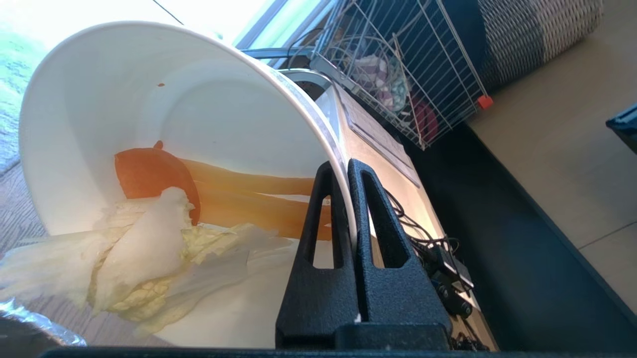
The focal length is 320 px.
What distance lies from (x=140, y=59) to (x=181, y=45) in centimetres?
1.7

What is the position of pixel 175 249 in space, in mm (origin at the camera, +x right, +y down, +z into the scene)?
(-61, 30, 135)

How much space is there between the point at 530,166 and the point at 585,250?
0.765ft

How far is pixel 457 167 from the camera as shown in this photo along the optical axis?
3.115 ft

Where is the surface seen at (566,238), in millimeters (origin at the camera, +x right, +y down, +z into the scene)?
(506, 120, 647)

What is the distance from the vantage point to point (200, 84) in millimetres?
137

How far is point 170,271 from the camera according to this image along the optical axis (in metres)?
0.14

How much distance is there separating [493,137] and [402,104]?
0.890 ft

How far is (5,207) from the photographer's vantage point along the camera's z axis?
0.56m

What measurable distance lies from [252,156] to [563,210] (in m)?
0.77

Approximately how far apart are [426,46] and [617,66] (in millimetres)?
431

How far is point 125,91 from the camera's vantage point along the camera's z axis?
12.6cm

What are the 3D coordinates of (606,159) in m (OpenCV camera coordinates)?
(0.595, -0.043, 0.654)

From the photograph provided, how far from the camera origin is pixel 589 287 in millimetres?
587

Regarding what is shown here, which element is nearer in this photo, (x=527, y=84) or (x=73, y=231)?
(x=73, y=231)

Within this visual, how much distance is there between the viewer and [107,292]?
0.12 m

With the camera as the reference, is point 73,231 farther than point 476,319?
No

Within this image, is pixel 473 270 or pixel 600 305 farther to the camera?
pixel 473 270

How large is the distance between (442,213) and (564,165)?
319 mm

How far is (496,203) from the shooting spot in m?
0.81

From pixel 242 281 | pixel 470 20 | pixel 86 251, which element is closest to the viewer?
pixel 86 251

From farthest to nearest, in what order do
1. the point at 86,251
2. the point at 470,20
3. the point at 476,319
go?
the point at 470,20 > the point at 476,319 > the point at 86,251

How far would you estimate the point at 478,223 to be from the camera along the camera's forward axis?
2.713 ft
